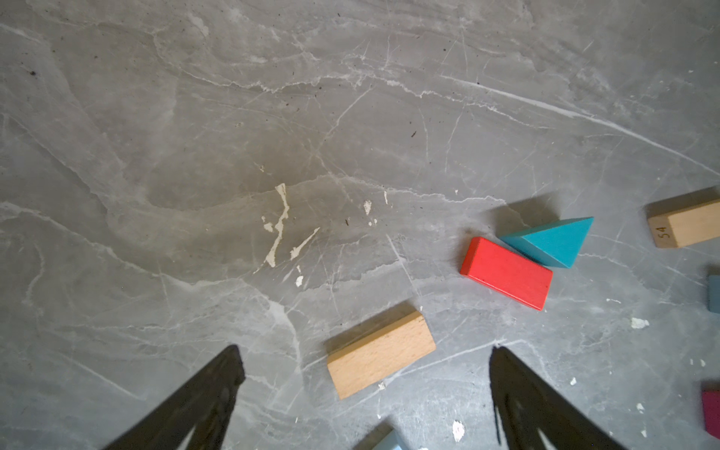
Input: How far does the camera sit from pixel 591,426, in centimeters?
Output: 6.1
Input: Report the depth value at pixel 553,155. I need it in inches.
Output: 8.3
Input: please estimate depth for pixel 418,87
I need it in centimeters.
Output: 21.4
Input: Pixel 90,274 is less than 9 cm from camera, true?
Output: no
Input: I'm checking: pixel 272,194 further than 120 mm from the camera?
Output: yes
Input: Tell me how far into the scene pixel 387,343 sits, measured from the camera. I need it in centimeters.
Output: 17.4
